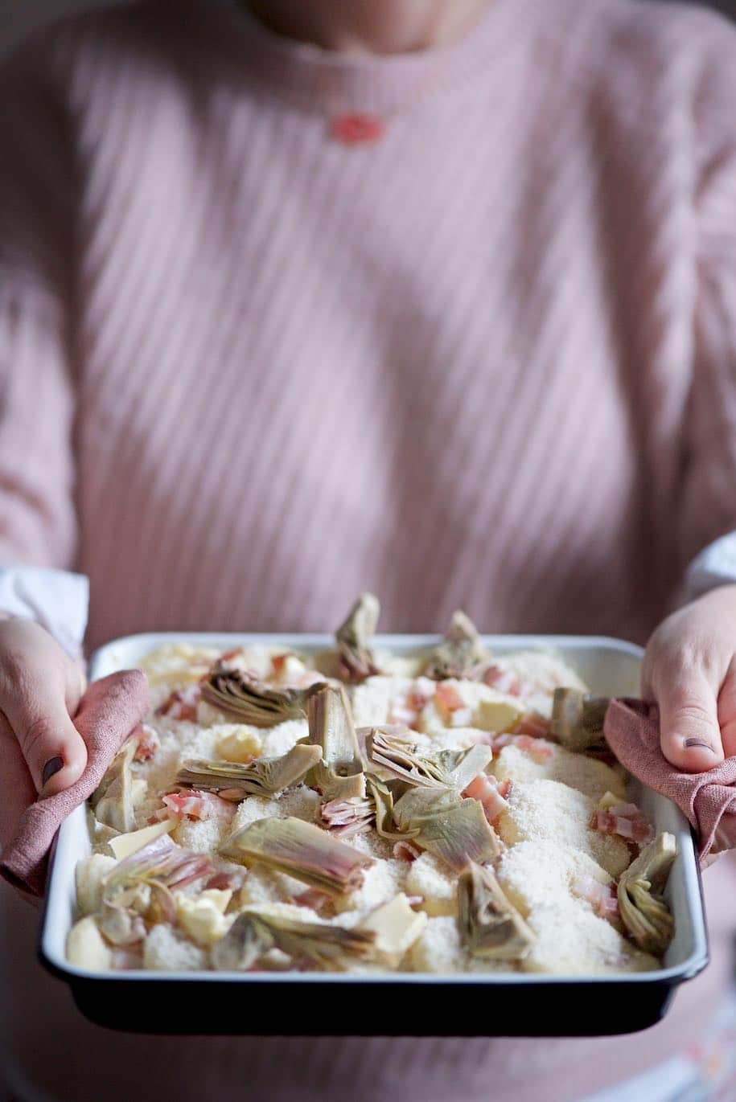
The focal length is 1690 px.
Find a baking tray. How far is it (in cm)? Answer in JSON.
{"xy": [388, 991], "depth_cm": 66.8}
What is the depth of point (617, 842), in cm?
77.5
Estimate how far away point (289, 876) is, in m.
0.723
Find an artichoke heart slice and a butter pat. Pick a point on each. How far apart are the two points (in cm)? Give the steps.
Artichoke heart slice: pixel (289, 941), depth ≈ 68.8 cm
Butter pat: pixel (395, 928), depth ≈ 69.2 cm
Difference in the image plane ≈ 4.3 cm
Depth difference = 69.2 − 68.8 = 0.4 cm
Distance = √(difference in the image plane² + depth difference²) = √(4.3² + 0.4²) = 4.3 cm
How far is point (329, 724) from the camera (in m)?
0.791
